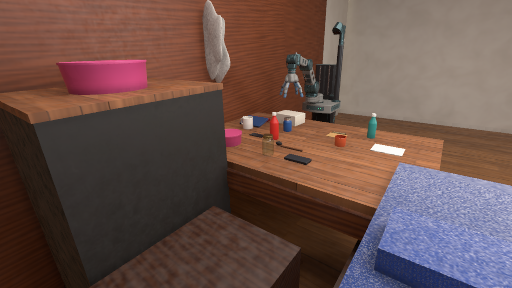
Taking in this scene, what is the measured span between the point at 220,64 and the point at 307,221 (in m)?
1.510

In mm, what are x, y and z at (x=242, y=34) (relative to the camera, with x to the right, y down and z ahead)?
(-131, -1060, 2384)

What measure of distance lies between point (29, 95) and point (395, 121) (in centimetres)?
536.4

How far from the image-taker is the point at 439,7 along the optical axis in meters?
4.129

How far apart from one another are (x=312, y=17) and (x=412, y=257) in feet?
11.434

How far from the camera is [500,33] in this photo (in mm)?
3797

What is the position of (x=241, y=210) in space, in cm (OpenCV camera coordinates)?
(-13.3, 61.2, 226.5)

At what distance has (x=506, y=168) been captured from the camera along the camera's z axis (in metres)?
2.913

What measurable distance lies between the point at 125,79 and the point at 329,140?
4.377 feet

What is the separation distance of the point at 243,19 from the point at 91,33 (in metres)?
1.374

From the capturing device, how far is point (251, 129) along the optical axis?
208.1cm

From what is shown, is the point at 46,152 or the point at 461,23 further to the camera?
the point at 461,23

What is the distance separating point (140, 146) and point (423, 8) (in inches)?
206.07

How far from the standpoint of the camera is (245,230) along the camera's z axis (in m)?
1.200

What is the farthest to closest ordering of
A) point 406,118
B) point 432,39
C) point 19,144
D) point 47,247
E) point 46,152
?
point 406,118, point 432,39, point 47,247, point 19,144, point 46,152

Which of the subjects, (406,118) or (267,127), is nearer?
(267,127)

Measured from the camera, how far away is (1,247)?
1.273 m

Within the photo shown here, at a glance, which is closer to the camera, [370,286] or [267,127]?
[370,286]

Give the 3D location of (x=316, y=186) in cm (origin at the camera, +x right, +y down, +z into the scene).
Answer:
(29.1, 20.5, 118.5)

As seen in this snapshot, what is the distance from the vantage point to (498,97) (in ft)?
13.184

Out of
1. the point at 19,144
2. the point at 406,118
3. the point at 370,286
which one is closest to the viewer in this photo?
the point at 370,286

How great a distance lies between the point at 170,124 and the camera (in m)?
1.115

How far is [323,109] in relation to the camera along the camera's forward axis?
7.688 ft
